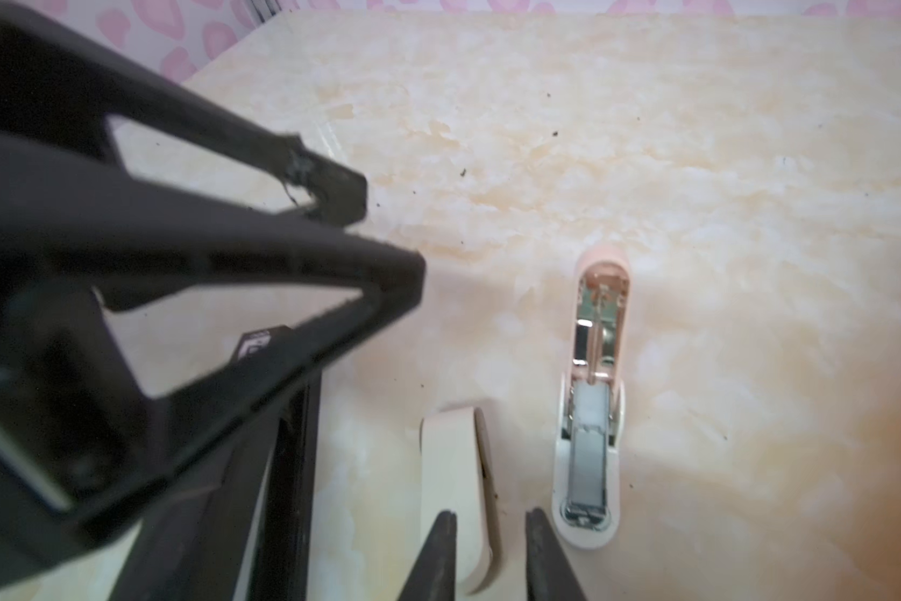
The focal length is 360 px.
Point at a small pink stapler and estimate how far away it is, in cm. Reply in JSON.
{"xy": [589, 447], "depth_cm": 15.0}
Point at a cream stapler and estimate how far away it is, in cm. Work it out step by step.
Position in the image: (458, 480)
Edge pixels: (420, 503), (485, 497)
Apparent size = √((485 − 420)² + (503 − 497)²) = 65 px
True size ≈ 2.3 cm
Depth = focal length × true size ÷ apparent size = 360 × 2.3 ÷ 65 = 12.7 cm
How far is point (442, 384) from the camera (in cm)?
19.3
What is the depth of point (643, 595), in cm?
13.7
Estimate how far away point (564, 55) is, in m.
0.357
